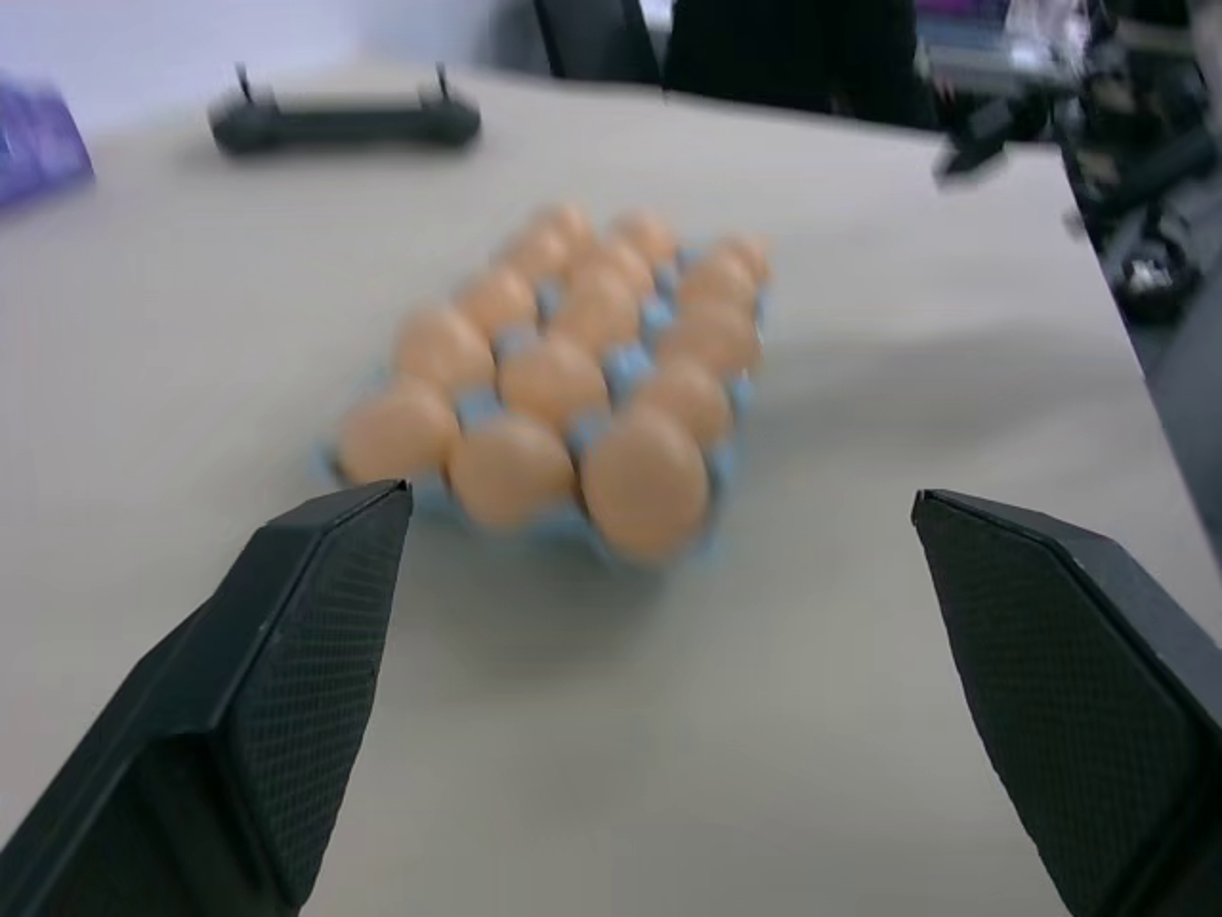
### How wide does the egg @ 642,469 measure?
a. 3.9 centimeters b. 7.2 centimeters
a

